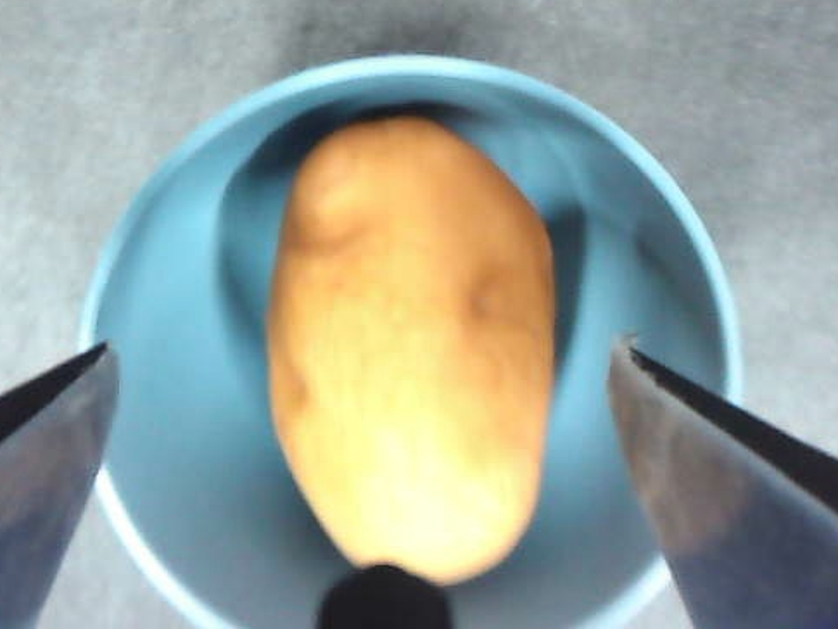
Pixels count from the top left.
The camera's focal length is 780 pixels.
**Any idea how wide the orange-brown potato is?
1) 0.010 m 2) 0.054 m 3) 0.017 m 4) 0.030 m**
2

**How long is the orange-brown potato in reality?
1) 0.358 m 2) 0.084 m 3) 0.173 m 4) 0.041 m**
2

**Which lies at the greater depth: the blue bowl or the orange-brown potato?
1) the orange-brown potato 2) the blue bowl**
2

